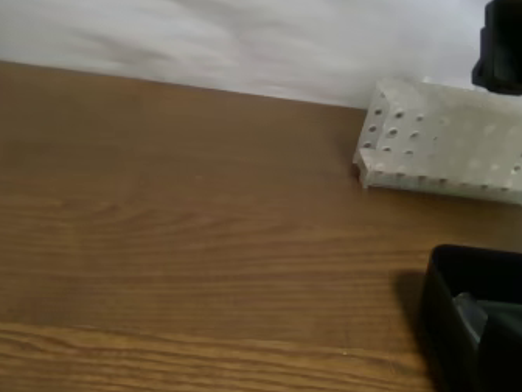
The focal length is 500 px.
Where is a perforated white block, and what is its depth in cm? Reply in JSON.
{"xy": [454, 142], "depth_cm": 46.8}
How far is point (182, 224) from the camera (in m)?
0.396
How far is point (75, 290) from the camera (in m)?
0.323
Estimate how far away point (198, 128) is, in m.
0.535
